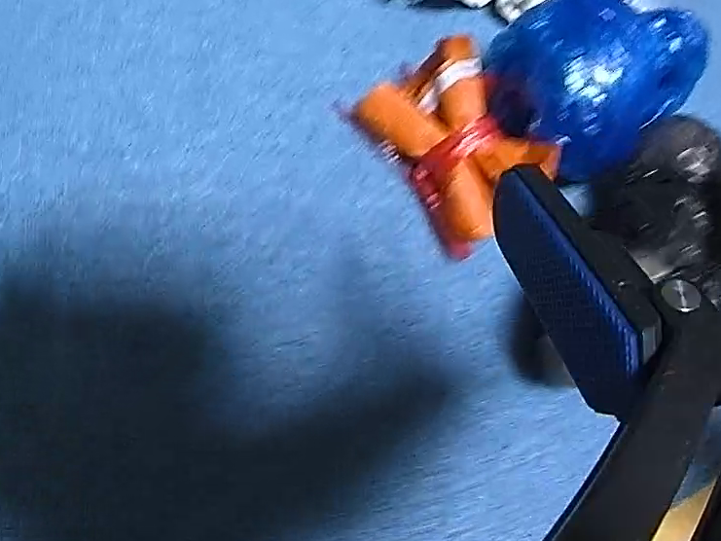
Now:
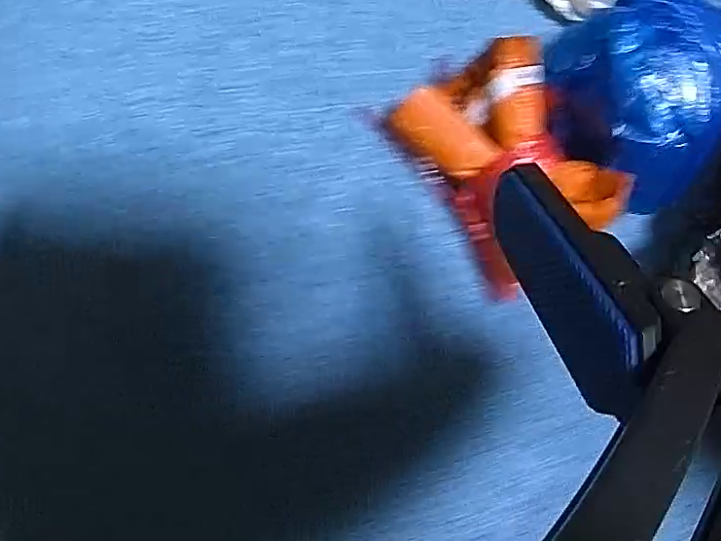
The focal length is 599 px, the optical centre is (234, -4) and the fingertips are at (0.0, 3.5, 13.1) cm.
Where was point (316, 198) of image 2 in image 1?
[290, 179]
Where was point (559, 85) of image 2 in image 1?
[494, 75]
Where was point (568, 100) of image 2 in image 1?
[503, 87]
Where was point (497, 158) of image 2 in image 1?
[445, 138]
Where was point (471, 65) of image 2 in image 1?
[424, 64]
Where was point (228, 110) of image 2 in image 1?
[215, 108]
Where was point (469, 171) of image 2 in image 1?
[423, 151]
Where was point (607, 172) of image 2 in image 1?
[539, 145]
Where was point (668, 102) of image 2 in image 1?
[594, 87]
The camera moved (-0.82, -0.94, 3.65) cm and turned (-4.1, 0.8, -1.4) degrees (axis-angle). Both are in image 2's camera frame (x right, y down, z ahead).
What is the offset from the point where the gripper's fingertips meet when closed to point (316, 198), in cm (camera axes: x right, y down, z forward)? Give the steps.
Match in image 1: (290, 179)
Lens distortion: small
Without the rotation = (290, 179) rotated by (4.1, -0.8, 1.4) degrees = (277, 134)
Parallax in y = 134 - 198 = -64 px
Pixels from centre = 134 - (-4) = 138 px
Depth = (focal length * move down - pixels from centre * move ahead) / parallax = (599 * (-0.94) - 138 * 3.65) / (-64) = (-563.06 - 503.7) / (-64) = -1066.76 / (-64) = 16.7 cm
Right of the camera ≈ 2.4 cm
Down from the camera ≈ 5.9 cm
Offset = (right, down, depth) - fingertips = (2.4, 5.9, 16.7) - (0.0, 3.5, 13.1) = (2.4, 2.4, 3.6) cm
Is that point where the fingertips would close? no
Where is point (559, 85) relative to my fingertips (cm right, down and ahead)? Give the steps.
Match in image 1: (494, 75)
Lens distortion: too large to triangulate
Depth by eye ≈ 15.2 cm
Right of the camera ≈ 9.3 cm
Down from the camera ≈ 2.5 cm
Offset = (right, down, depth) - fingertips = (9.3, 2.5, 15.2) - (0.0, 3.5, 13.1) = (9.3, -1.0, 2.1) cm
Is that point where the fingertips would close? no
